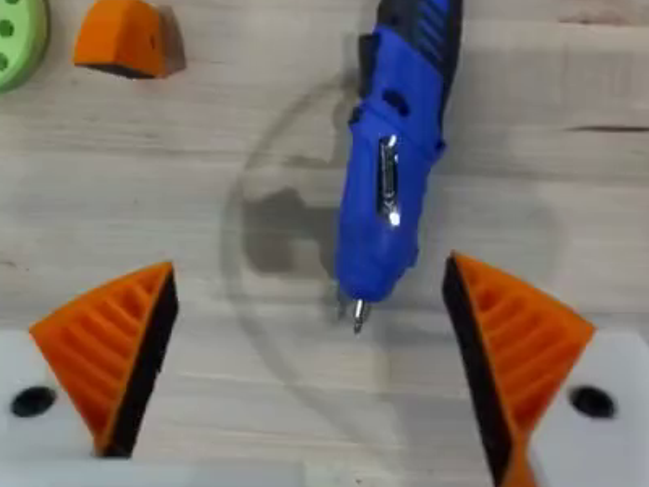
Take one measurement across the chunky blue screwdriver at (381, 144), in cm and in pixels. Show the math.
Real size ≈ 5.1 cm
Edges: (349, 141), (441, 152)
Size in pixels = √((441 - 349)² + (152 - 141)²) = 93 px
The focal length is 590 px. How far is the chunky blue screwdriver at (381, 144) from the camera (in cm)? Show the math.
Depth = focal length × real size / size in pixels = 590 × 5.1 / 93 = 32.4 cm
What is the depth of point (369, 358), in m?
0.39
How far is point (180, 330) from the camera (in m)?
0.39
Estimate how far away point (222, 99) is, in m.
0.36
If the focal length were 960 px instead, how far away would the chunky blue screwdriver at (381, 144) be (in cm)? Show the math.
Depth = focal length × real size / size in pixels = 960 × 5.1 / 93 = 52.6 cm
